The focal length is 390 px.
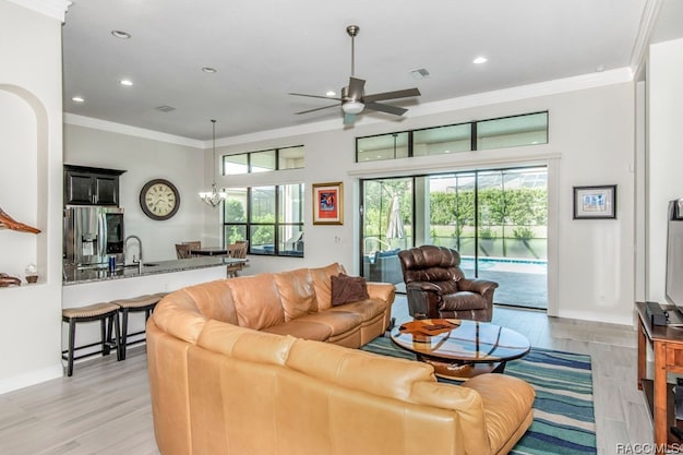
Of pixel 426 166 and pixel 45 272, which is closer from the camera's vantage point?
pixel 45 272

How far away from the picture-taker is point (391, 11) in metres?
3.60

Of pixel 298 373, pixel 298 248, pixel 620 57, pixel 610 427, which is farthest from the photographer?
pixel 298 248

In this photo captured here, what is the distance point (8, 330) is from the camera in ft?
10.5

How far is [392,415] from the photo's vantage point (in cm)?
130

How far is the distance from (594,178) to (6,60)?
6.56 meters

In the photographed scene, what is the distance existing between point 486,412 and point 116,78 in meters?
5.85

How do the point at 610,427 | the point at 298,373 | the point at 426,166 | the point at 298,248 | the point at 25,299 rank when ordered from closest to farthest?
the point at 298,373
the point at 610,427
the point at 25,299
the point at 426,166
the point at 298,248

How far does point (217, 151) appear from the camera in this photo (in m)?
9.31

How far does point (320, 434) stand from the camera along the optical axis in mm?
1462

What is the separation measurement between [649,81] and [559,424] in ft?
11.2

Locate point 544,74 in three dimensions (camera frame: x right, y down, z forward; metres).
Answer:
(2.74, -2.05, 5.17)

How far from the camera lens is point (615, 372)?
11.6 ft

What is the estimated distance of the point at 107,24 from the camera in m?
3.85

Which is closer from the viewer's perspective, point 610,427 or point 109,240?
point 610,427

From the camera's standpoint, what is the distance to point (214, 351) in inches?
72.9

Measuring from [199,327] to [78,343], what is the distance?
9.36 feet

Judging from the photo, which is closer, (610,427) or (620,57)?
(610,427)

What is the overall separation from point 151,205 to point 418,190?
18.4 feet

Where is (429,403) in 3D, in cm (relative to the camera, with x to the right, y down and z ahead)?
(30, 59, 130)

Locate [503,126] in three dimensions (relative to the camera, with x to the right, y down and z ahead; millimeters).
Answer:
(2469, -1545, 5865)

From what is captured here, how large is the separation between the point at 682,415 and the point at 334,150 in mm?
6206

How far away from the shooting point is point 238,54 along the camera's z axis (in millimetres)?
4523
